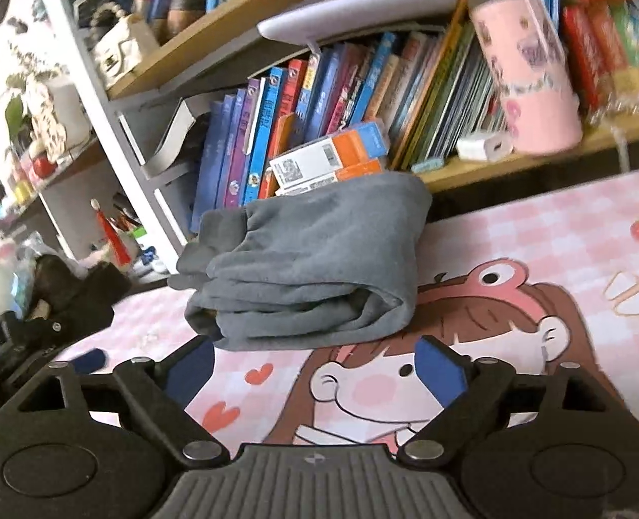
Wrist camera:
**Question:** dist the surface at (313, 338) to the surface at (312, 29) (inches)? Number only.
**Answer:** 12.3

**Question:** Tell me how far into the scene the surface at (313, 338) sits, measured from the camera. (Unit: inches) Number only.
**Answer:** 10.9

**Question:** How far off is the surface at (287, 23) from the surface at (101, 239) (inches)? Number only.
**Answer:** 29.6

**Question:** Quick one: depth of the surface at (531, 349) (inches)? Number only.
**Answer:** 7.3

**Question:** Depth ordering question: the surface at (312, 29) in front of the surface at (488, 25) relative to the camera? Write 1 for yes and 0 for no.
**Answer:** 0

**Question:** Camera distance of the surface at (101, 239) (inches)? Number only.
**Answer:** 32.9

**Question:** Who's farther from the camera here, the surface at (107, 230) or the surface at (287, 23)?
**Answer:** surface at (107, 230)

